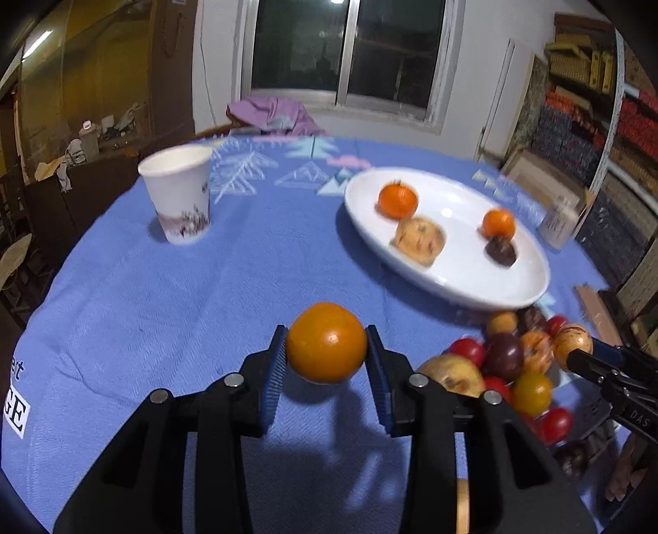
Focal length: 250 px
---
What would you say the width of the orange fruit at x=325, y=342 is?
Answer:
Approx. 3.6 centimeters.
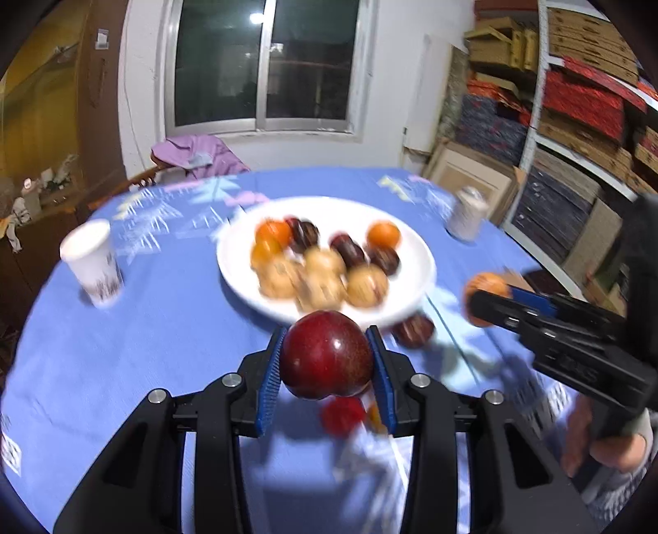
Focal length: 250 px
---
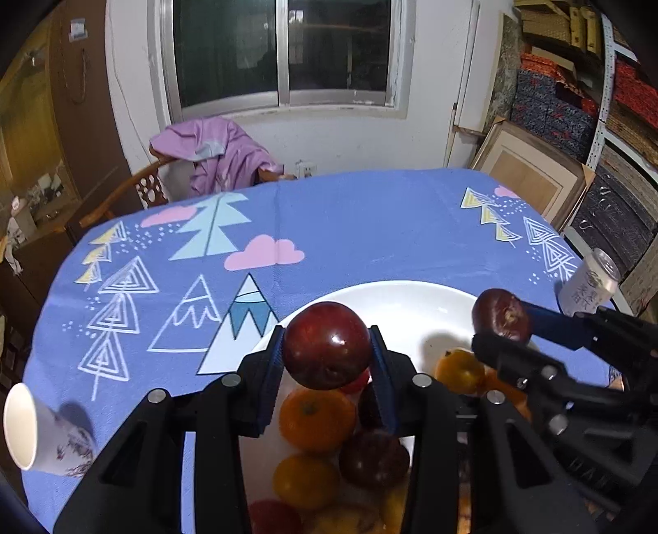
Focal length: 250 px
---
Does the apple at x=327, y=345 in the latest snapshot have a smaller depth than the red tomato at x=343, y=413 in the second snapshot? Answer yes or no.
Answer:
Yes.
